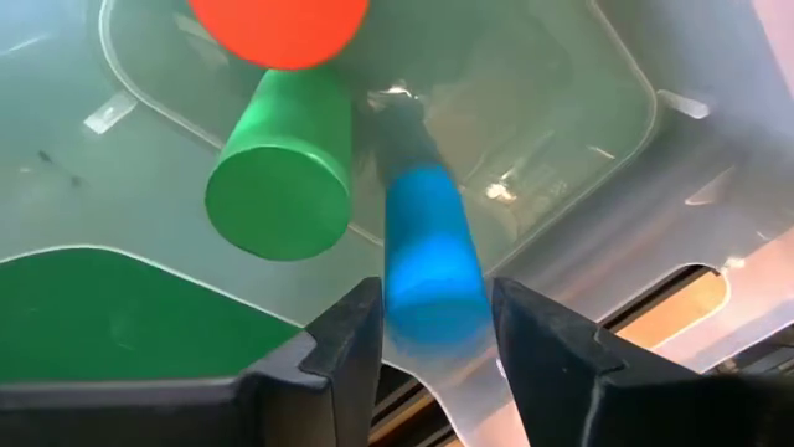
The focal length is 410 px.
From the wrist cam's point of view, where is the green cylinder near column 284, row 168 relative to the gripper's aim, horizontally and vertically?
A) right: 3.6 cm, then down: 3.7 cm
B) left: 3.6 cm, then up: 3.7 cm
C) left: 3.6 cm, then down: 3.7 cm
D) right: 3.6 cm, then up: 3.7 cm
Answer: B) left: 3.6 cm, then up: 3.7 cm
What is the lateral distance, with direction, from the gripper tips to the blue cylinder near column 427, row 268, in cm?
Answer: Left: 0.5 cm.
Would the jaws have to travel up or down in the wrist-cam image to be aimed directly at the orange block near column 284, row 29?
A) up
B) down
Answer: A) up
quick check: the orange block near column 284, row 29 left or right of the tool tip
A) left
B) right
Answer: A) left
